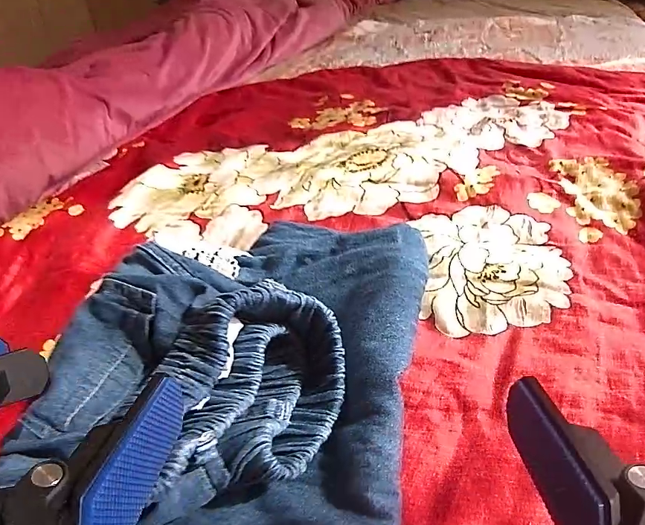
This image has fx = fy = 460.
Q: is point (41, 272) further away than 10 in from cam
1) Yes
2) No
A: 1
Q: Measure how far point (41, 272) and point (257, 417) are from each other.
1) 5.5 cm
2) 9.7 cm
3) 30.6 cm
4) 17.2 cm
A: 3
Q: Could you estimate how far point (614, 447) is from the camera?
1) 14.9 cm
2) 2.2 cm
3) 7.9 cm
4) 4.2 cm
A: 1
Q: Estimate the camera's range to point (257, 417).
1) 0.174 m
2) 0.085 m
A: 1
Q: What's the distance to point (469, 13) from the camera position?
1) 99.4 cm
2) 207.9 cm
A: 1
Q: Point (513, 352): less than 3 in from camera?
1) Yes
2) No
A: 2
